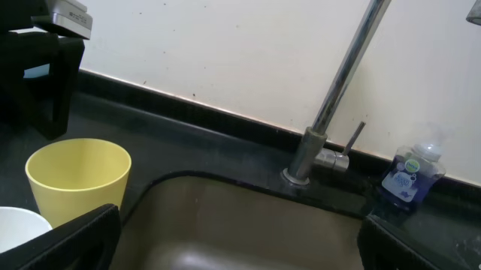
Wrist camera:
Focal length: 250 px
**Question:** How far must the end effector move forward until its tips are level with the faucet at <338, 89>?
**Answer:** 303 millimetres.

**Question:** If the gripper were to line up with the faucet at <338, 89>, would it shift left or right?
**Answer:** Right.

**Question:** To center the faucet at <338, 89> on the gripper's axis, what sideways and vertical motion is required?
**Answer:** Right 147 millimetres and down 38 millimetres.

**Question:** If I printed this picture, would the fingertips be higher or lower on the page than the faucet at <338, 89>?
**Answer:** Lower.

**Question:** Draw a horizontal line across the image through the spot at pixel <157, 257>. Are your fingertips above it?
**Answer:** Yes.

